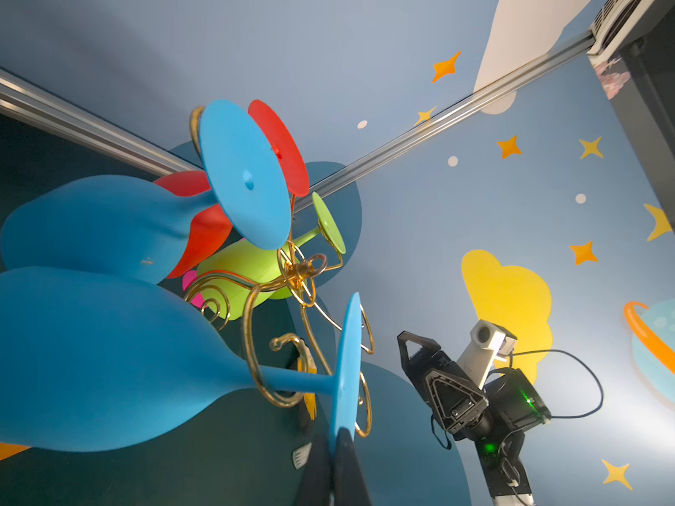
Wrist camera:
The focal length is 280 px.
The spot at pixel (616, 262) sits 0.68 meters from the camera.
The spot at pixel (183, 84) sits 0.43 meters from the camera.
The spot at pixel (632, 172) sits 0.68 meters from the camera.
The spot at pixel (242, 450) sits 0.49 meters from the camera.
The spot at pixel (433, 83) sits 0.65 meters from the camera.
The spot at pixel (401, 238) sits 0.83 meters from the camera.
